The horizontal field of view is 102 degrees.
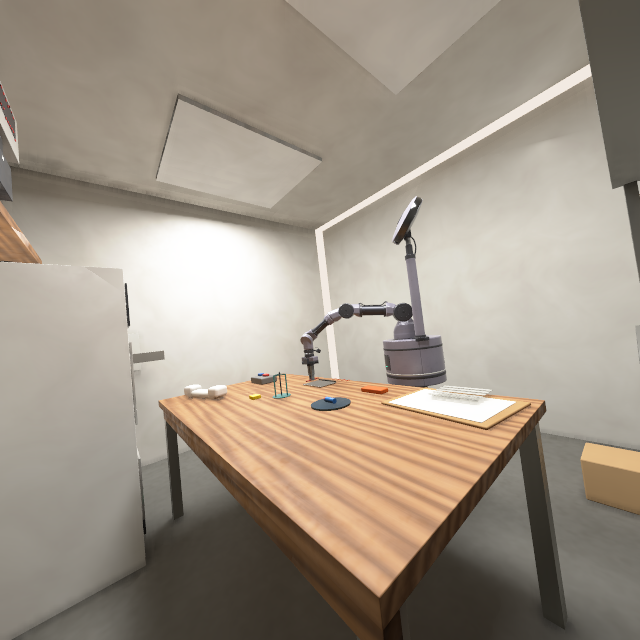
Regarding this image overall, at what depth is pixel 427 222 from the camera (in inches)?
113.37

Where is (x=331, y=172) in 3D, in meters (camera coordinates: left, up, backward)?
(-0.118, 1.514, -2.655)

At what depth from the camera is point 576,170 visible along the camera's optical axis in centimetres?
196.7

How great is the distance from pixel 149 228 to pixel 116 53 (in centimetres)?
151.2

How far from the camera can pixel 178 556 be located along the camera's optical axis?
1.336 meters

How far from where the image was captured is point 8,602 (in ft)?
3.360

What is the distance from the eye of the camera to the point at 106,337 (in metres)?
1.298

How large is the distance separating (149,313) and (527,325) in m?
3.524

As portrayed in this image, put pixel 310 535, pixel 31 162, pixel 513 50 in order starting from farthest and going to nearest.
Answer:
1. pixel 31 162
2. pixel 513 50
3. pixel 310 535

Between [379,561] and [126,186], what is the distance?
10.952ft

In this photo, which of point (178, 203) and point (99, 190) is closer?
point (99, 190)

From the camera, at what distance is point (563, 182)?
202.5 centimetres

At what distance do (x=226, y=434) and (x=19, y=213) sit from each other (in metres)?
2.714

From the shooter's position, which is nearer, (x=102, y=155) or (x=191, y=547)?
(x=191, y=547)

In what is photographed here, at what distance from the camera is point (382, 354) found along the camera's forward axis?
3454 millimetres

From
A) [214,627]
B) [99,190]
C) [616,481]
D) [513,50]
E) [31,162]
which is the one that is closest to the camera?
[214,627]

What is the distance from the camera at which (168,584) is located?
1.183m

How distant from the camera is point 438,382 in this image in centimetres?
142.4

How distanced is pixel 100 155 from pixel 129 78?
0.862 metres

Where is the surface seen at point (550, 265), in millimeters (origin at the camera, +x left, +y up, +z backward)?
(-1882, 445, -2112)

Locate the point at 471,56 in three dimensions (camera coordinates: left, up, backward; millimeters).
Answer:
(-951, 1654, -1624)

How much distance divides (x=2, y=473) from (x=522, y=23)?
3380 millimetres
